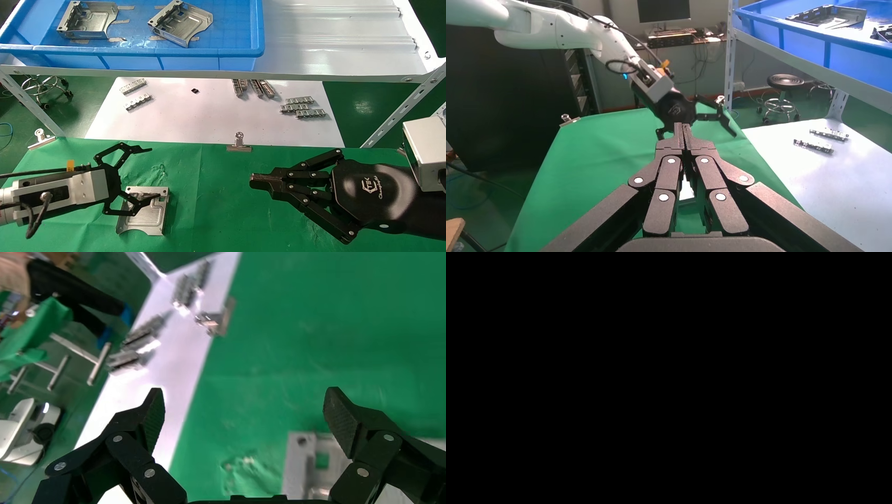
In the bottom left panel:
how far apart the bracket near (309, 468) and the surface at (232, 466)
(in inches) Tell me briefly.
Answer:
Somewhere around 3.2 inches.
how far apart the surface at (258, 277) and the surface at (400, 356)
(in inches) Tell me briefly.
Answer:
Somewhere around 9.4 inches.
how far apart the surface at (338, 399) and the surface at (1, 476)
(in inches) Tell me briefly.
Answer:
Somewhere around 129.5 inches.
